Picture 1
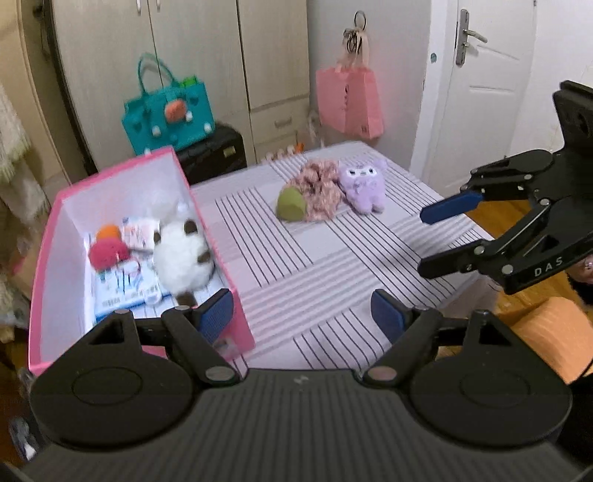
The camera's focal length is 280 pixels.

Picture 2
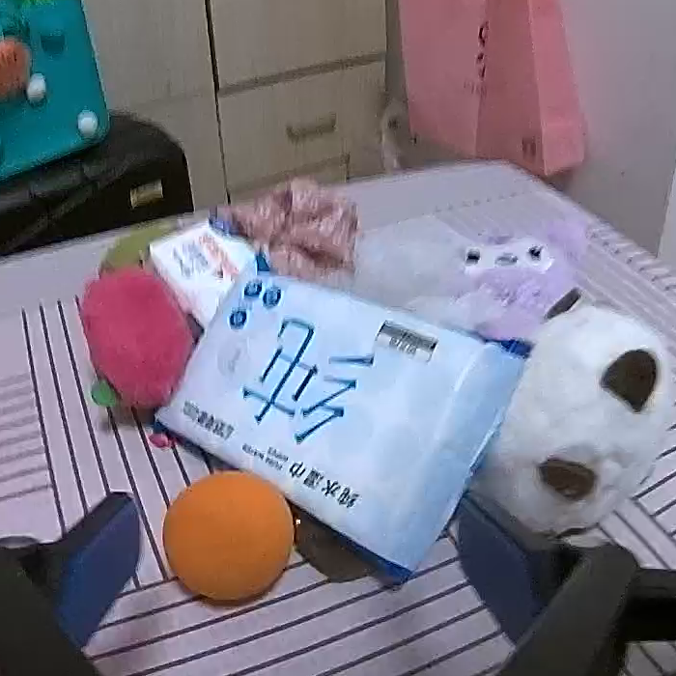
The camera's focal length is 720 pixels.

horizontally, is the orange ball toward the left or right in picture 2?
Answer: left
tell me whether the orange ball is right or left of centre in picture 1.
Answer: left
